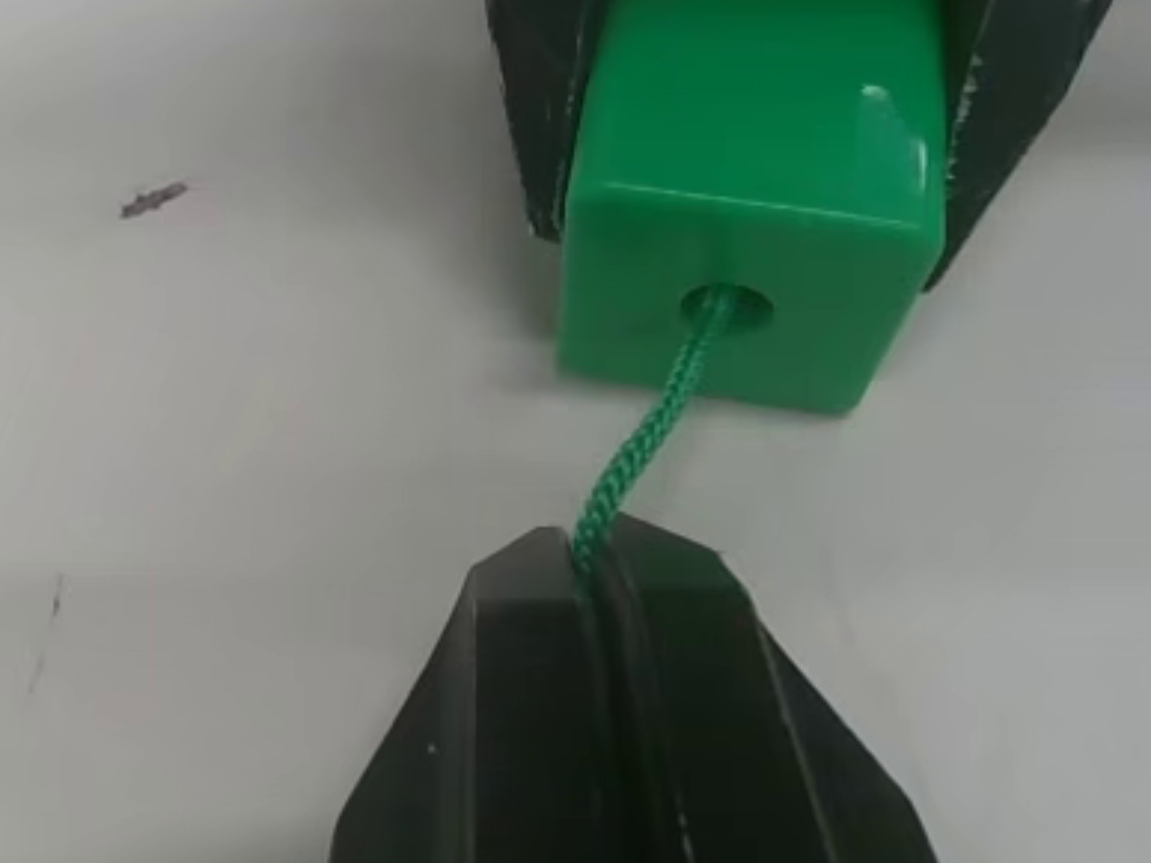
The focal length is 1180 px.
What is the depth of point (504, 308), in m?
0.116
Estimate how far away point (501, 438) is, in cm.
10.9
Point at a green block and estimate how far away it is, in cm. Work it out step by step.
Location: (762, 114)
Edge pixels: (579, 149), (942, 197)
Size in the image = sqrt((942 - 579)**2 + (197 - 149)**2) = 366 px
Physical size ~ 2.7 cm
Depth = focal length * physical size / size in the image = 1180 * 2.7 / 366 = 8.7 cm
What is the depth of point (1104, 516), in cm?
10.3
